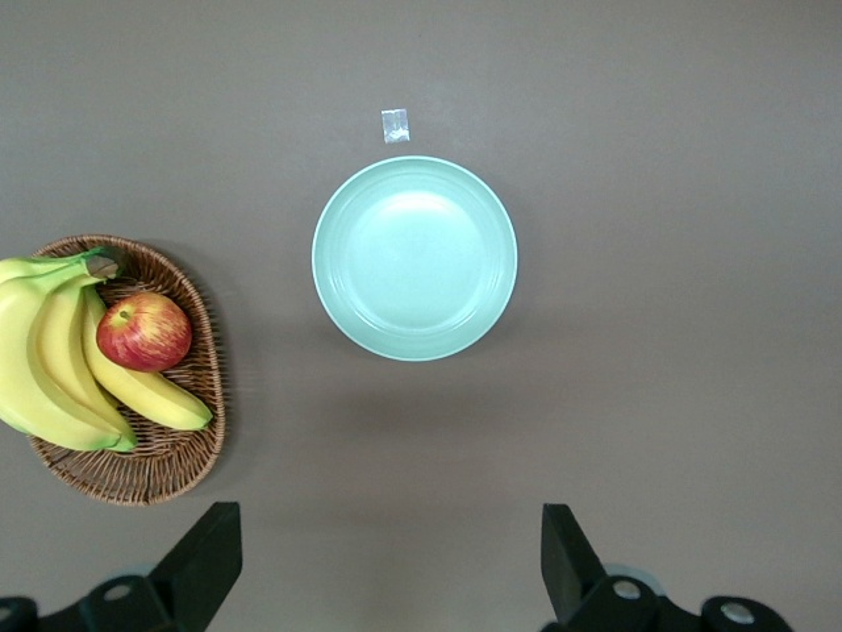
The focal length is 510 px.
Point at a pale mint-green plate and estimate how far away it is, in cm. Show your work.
Location: (416, 244)
Endpoints: (312, 258), (516, 258)
Apparent span = 516 - 312 = 204 px
Real span: about 19.6 cm
Depth = focal length * real span / apparent span = 510 * 19.6 / 204 = 49.0 cm
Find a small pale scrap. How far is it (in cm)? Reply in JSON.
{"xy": [396, 124], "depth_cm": 49.0}
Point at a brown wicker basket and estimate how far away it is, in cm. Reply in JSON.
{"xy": [167, 464], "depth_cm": 54.1}
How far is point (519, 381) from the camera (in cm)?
54.1
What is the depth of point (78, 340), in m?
0.469
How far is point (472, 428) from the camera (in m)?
0.551
